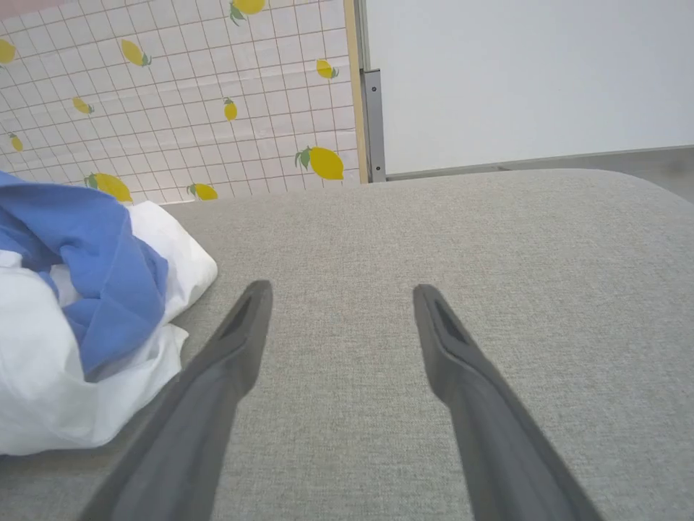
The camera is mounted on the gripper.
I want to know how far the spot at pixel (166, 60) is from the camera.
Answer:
Its depth is about 74.6 cm.
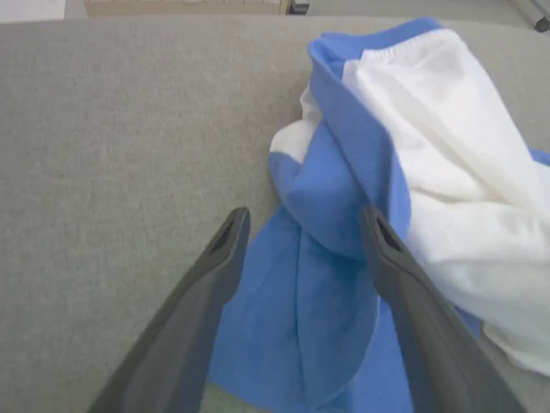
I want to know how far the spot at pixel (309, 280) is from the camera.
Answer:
Its depth is about 14.4 cm.
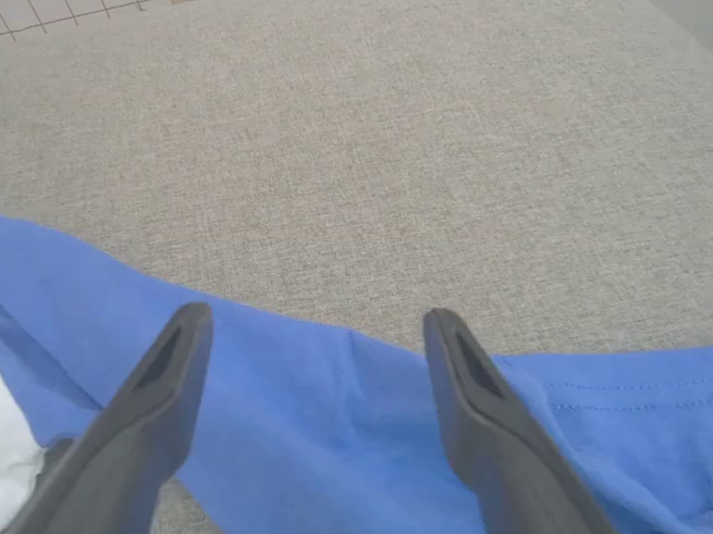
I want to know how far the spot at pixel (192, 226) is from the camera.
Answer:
Its depth is about 21.4 cm.
